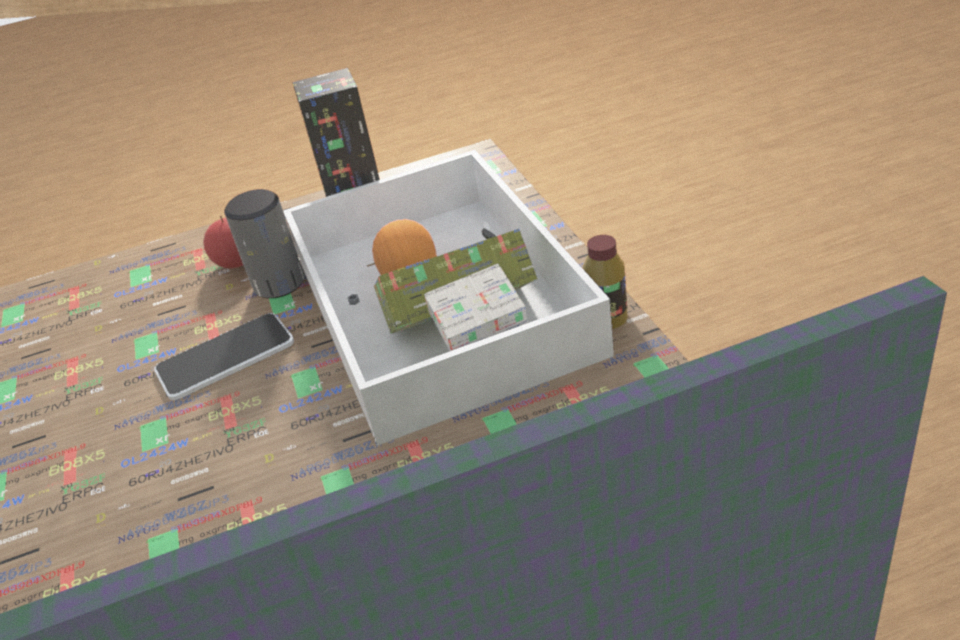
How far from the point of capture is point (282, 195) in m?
2.86

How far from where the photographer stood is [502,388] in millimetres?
909

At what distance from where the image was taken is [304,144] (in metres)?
3.13

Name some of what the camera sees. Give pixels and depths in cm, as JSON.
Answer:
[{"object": "box", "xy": [476, 308], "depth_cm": 90.6}]

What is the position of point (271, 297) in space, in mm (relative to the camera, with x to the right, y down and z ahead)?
(-257, -28, 1113)

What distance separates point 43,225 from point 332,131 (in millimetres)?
2201

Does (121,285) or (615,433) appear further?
(121,285)

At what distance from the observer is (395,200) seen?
1.18 metres

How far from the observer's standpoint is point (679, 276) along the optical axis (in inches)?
87.36

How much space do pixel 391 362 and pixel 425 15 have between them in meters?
3.30

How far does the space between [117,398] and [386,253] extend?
34.1 centimetres

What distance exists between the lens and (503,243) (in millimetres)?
971

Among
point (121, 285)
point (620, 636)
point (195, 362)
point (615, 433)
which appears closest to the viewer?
point (615, 433)

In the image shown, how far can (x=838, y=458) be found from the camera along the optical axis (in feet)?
1.95

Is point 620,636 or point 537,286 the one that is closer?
point 620,636

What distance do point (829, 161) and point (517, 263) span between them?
1860mm

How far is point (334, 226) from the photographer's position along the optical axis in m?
1.17

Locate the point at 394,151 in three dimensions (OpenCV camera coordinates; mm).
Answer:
(-282, -556, 2982)
